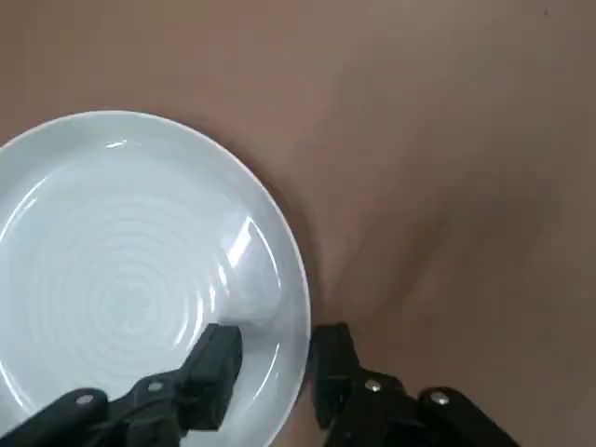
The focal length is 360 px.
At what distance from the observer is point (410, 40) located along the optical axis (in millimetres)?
166

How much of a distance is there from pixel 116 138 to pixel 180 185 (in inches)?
1.47

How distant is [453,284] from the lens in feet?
0.543

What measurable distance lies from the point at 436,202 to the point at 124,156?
0.499 ft

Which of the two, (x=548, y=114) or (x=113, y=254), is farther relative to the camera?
(x=113, y=254)

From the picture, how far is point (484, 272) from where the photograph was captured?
0.539 feet

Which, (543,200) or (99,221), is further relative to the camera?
(99,221)

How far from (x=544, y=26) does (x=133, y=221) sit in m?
0.212

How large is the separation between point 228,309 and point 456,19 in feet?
0.567

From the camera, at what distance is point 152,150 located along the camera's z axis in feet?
0.571

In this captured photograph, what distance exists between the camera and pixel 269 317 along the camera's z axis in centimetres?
17.1

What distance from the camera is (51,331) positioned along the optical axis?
0.184 metres

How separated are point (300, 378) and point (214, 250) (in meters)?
0.071

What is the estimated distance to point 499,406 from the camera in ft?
0.537

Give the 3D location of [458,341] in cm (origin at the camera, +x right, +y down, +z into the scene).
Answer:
(7.3, 5.3, 16.5)

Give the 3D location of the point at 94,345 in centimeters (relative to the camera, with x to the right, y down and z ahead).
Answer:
(-10.5, 6.0, 18.2)

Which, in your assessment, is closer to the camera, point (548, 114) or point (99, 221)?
point (548, 114)

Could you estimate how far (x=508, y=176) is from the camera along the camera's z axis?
0.162 metres

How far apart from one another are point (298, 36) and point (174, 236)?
0.114m

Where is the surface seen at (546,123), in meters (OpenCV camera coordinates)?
(0.110, -0.047, 0.160)

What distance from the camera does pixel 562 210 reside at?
0.160m
